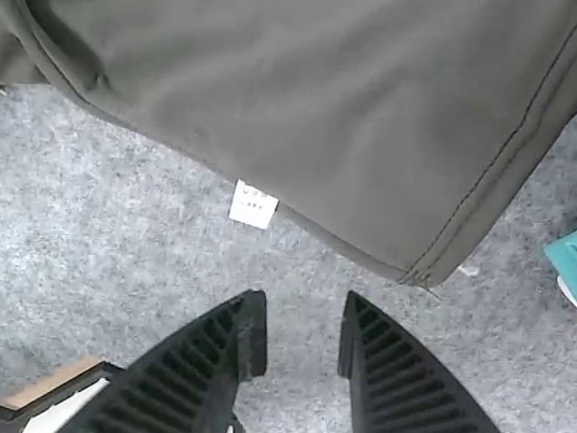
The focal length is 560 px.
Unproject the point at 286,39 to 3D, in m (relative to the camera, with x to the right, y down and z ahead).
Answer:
(-0.001, -0.060, 0.191)

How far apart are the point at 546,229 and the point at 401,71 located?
86mm

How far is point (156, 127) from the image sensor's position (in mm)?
206

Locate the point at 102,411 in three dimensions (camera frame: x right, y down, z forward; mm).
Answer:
(-30, 31, 90)

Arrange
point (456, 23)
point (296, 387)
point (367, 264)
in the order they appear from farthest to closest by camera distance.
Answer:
1. point (296, 387)
2. point (367, 264)
3. point (456, 23)

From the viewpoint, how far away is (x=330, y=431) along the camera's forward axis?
0.268 m

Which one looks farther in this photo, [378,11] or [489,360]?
[489,360]

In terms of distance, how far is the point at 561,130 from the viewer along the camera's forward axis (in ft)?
0.629

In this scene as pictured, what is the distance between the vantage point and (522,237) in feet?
0.718

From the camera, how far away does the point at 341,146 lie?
0.678ft

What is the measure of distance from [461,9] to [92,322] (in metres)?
0.193

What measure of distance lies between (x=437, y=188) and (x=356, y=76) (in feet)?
0.174

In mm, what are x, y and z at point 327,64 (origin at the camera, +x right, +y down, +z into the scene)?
(14, -53, 194)

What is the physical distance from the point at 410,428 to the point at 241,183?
139 mm

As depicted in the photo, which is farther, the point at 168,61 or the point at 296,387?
the point at 296,387

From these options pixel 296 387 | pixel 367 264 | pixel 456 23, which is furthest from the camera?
pixel 296 387

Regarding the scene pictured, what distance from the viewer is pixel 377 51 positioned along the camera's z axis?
19.2 cm

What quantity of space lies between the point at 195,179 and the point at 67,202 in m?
0.052

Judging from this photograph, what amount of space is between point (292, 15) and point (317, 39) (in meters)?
0.011

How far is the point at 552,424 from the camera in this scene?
0.260m

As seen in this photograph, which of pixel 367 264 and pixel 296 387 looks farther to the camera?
pixel 296 387

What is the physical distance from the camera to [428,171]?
209 millimetres

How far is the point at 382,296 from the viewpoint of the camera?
0.767ft
